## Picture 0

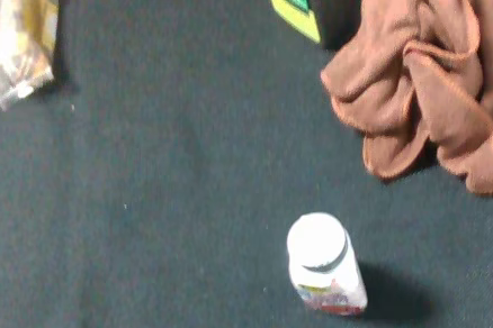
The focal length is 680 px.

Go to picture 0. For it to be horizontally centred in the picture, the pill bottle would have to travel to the left.
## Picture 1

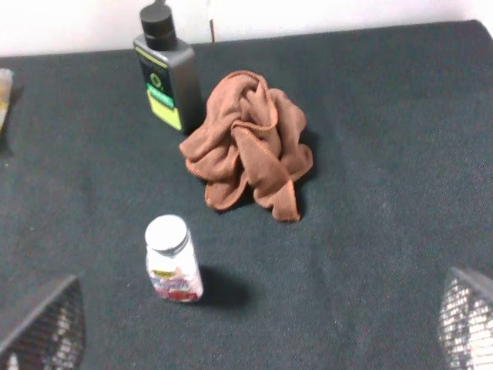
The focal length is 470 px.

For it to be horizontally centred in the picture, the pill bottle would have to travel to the right.
